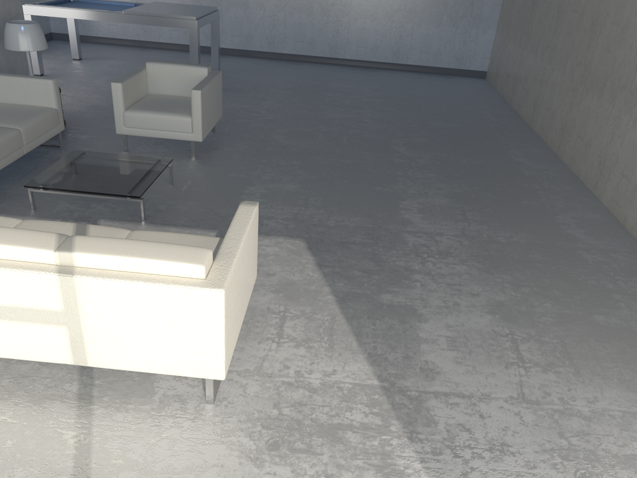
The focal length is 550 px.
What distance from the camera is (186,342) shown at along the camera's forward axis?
84.3 inches

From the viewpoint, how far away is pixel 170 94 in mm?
5137

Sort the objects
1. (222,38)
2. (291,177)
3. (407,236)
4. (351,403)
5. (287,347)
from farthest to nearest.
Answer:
(222,38) > (291,177) > (407,236) > (287,347) > (351,403)

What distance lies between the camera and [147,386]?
7.80 feet

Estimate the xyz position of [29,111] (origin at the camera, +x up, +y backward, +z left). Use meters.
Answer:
(1.01, -4.37, 2.29)

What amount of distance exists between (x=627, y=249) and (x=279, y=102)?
419 centimetres

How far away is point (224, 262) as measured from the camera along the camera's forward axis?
2192 mm

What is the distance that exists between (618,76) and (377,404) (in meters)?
3.71

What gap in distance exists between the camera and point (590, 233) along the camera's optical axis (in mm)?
4056

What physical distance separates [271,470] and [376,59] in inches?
307

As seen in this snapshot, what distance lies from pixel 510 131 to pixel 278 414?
16.4 ft

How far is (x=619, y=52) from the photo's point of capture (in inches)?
180

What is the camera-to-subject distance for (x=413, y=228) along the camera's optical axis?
12.9 ft

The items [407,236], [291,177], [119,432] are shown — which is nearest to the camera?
[119,432]

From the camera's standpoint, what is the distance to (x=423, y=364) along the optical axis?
8.66 feet

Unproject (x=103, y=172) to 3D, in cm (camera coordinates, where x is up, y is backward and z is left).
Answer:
(47, -390, 152)

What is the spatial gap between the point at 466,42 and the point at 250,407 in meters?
7.79

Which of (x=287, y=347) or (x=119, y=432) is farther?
(x=287, y=347)

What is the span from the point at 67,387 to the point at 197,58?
5.15 metres

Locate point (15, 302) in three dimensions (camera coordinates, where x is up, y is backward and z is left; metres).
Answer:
(-0.24, -2.10, 1.16)

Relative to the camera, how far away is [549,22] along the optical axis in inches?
245

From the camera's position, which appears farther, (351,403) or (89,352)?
(351,403)

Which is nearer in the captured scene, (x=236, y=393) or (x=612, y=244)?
(x=236, y=393)
